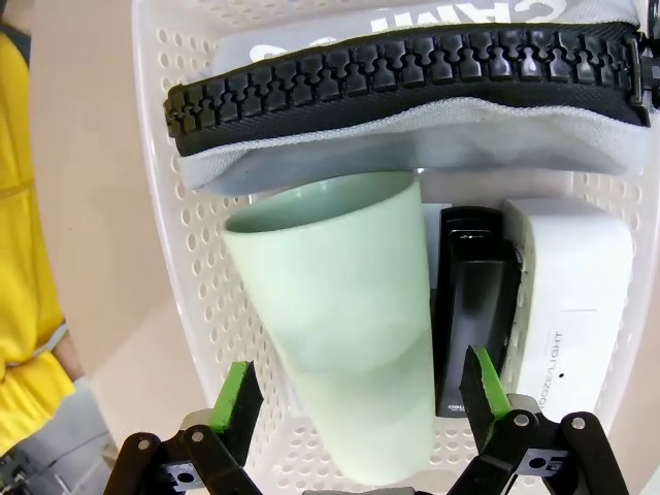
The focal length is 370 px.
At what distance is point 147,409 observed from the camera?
0.312m

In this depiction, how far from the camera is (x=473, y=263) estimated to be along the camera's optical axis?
15.1cm

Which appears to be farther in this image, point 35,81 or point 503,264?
point 35,81

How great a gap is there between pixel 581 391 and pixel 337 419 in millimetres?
121

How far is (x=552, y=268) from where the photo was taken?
0.129 meters

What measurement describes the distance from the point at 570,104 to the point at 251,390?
14.1cm

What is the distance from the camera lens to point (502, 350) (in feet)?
0.533

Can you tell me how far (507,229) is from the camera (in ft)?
0.543

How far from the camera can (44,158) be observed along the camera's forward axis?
24.7cm

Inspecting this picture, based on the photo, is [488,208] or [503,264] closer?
[503,264]

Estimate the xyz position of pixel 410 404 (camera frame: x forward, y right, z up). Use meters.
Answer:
(0.165, 0.038, -0.072)

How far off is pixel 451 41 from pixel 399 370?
4.95 inches

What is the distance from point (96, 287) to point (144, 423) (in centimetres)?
15.1

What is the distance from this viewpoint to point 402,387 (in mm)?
157

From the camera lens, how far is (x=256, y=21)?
0.591 feet

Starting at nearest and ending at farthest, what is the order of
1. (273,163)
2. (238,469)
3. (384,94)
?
(238,469) < (384,94) < (273,163)

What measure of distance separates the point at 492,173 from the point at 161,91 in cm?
17.2

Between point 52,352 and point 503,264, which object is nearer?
point 503,264

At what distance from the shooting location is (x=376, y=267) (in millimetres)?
128

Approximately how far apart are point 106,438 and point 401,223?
6.175 feet

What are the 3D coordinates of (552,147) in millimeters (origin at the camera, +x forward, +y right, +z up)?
(109, 76, 36)

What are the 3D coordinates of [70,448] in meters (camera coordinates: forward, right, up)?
(1.353, -1.290, -0.969)

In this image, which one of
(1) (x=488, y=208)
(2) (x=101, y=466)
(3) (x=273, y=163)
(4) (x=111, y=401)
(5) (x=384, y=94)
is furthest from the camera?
(2) (x=101, y=466)
